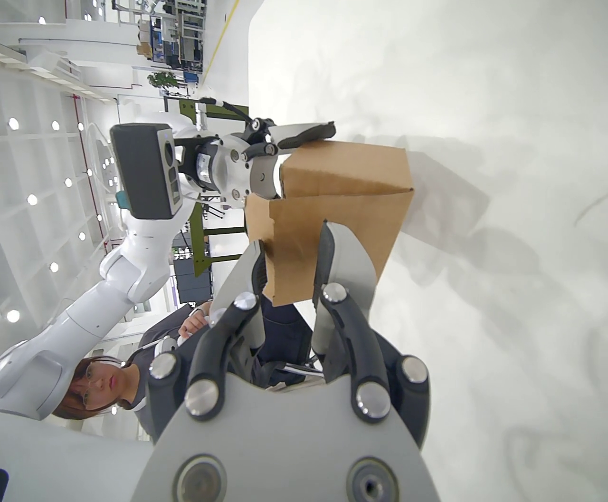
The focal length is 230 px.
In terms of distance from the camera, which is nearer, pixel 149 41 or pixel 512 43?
pixel 512 43

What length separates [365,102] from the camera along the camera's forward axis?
236 mm

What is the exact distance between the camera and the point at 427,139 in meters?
0.181

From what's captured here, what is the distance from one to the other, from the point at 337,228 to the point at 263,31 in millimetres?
554

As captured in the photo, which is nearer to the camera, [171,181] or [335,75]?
[171,181]

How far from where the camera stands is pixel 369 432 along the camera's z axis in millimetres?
51

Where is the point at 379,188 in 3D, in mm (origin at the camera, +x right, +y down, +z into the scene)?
(52, -32, 142)

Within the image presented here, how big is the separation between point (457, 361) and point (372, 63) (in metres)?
0.289

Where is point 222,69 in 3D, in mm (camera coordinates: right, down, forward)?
(-1239, -2787, 3593)

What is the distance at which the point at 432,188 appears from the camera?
0.183m

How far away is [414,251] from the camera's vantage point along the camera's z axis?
20.5cm

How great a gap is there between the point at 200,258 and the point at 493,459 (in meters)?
1.007

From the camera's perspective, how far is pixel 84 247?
543.7 cm

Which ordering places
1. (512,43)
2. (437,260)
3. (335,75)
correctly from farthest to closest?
(335,75)
(437,260)
(512,43)

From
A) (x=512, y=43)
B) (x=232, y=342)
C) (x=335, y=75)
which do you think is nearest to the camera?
(x=232, y=342)

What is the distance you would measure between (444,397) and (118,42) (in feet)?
22.888

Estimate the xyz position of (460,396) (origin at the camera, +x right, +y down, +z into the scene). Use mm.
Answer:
(139, 134, 178)

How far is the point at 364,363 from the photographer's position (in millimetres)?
66

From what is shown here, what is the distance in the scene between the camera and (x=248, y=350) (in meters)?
0.086

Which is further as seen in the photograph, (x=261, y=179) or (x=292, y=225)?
(x=261, y=179)

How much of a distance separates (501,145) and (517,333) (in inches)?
4.88

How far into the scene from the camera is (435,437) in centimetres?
20.4

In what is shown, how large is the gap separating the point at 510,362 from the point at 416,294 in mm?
82
